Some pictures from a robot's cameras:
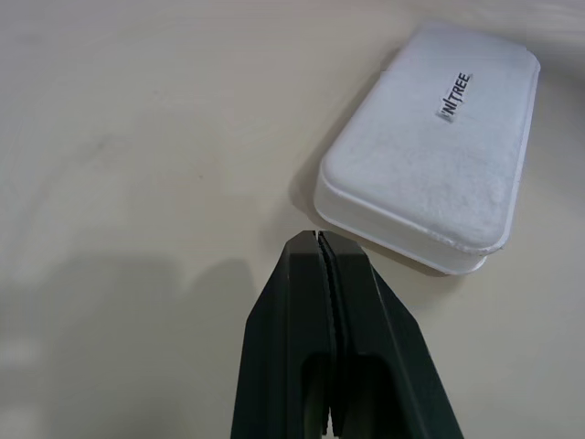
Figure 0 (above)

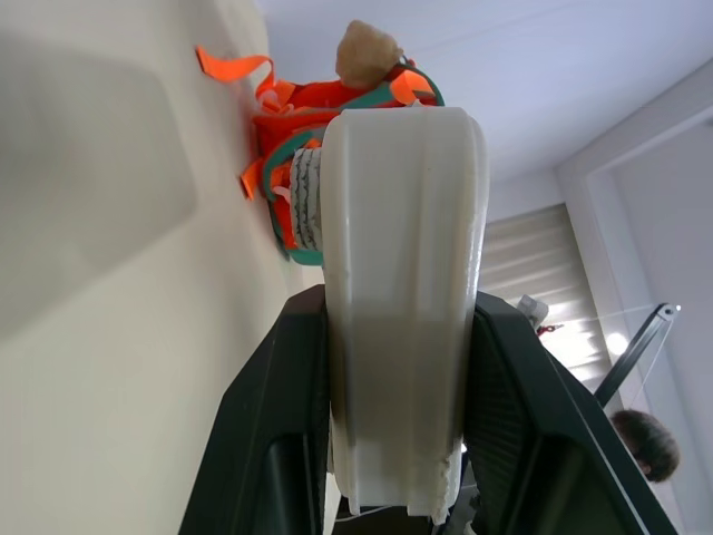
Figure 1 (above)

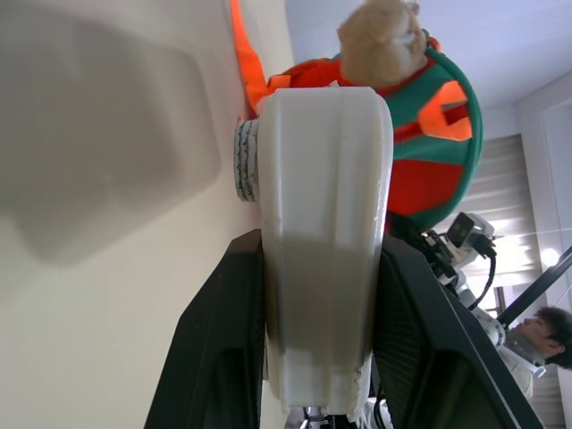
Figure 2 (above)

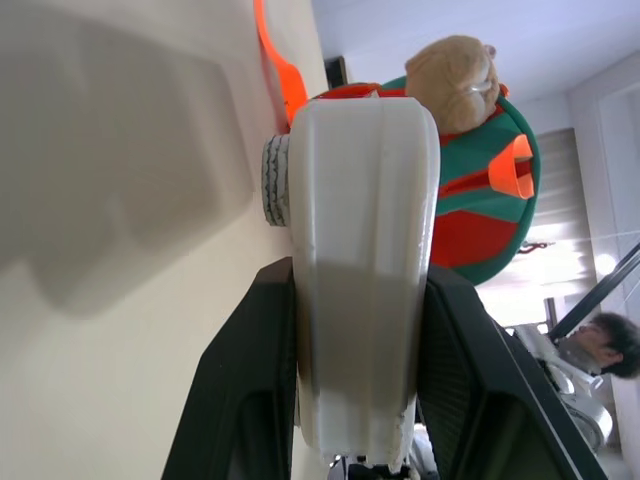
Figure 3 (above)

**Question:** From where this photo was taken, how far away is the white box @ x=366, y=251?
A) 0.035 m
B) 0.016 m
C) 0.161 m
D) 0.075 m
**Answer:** D

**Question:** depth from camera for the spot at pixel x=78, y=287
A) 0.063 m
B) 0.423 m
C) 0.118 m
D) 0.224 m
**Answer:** C

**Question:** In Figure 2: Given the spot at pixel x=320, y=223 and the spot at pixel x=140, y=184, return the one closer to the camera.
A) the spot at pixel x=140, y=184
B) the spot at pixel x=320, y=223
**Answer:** B

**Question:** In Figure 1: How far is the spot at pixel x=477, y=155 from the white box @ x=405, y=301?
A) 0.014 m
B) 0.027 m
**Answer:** B

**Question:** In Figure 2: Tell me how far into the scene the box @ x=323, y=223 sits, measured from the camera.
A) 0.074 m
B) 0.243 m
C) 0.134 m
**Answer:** A

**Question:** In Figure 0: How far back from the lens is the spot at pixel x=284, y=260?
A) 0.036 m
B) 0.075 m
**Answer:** B

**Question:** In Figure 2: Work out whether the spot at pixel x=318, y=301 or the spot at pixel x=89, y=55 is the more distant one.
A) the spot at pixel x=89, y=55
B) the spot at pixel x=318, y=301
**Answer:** A

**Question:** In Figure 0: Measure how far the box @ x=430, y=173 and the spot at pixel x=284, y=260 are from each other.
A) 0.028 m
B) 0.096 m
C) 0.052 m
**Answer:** B

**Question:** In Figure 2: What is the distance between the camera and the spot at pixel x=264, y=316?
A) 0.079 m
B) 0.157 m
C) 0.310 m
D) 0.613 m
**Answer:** A

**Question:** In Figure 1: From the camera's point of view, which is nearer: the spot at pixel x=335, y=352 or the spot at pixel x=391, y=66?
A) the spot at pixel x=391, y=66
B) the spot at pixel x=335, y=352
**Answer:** B

